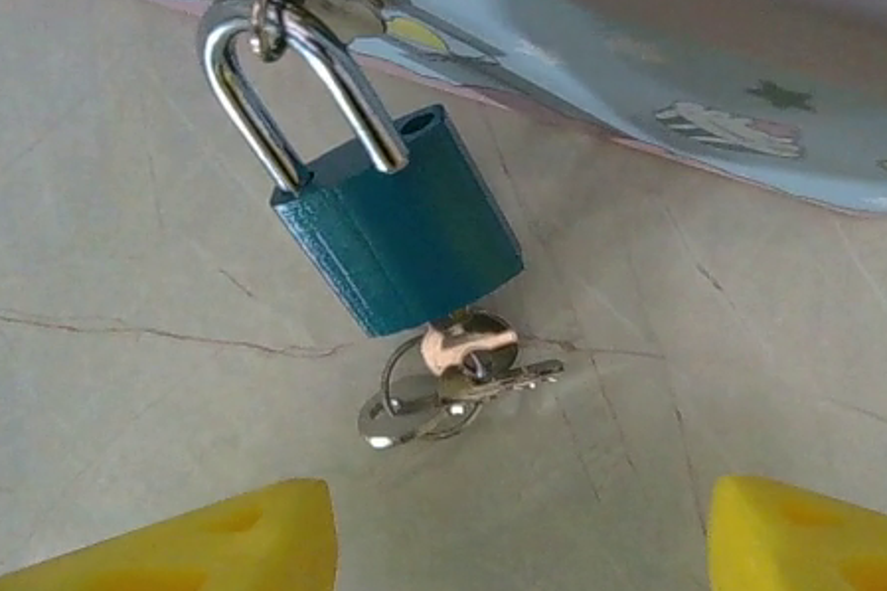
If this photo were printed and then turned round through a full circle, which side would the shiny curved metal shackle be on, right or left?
left
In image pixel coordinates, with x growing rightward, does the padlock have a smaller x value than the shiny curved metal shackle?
no
